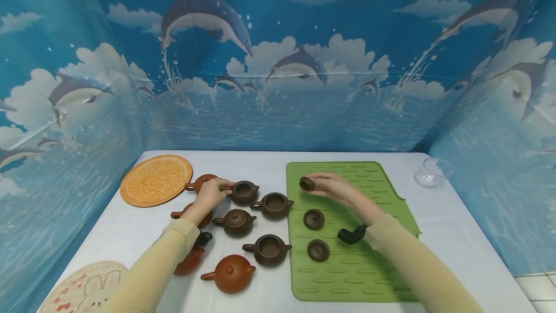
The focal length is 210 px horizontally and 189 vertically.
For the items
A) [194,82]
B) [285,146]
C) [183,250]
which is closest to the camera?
[183,250]

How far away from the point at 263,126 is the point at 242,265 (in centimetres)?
42.5

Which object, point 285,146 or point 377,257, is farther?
point 285,146

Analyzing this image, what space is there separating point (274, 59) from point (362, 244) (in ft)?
1.701

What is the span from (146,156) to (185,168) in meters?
0.172

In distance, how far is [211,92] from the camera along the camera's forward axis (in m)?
0.553

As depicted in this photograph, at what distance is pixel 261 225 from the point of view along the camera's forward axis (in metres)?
0.549

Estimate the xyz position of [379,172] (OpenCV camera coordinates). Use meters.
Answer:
(0.340, 0.056, 0.645)

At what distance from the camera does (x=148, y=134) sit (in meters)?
0.700

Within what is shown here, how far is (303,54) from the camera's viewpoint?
46.2 cm

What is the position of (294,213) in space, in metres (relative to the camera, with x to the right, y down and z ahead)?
(0.065, 0.170, 0.555)

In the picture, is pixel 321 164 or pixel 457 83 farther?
pixel 321 164

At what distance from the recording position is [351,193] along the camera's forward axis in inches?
17.31

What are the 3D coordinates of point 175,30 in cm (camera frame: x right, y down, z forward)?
(-19.1, -28.0, 41.5)

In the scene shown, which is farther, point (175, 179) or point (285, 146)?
point (285, 146)

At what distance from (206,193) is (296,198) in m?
0.251

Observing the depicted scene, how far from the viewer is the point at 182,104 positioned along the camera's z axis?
0.598 meters

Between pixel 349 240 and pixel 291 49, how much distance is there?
474 mm

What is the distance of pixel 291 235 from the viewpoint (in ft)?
1.700

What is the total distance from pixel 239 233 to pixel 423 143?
2.340ft

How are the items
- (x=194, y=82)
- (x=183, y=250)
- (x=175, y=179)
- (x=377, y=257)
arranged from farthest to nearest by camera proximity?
(x=175, y=179), (x=194, y=82), (x=377, y=257), (x=183, y=250)

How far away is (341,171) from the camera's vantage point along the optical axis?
64.3 cm

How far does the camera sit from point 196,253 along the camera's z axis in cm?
45.8
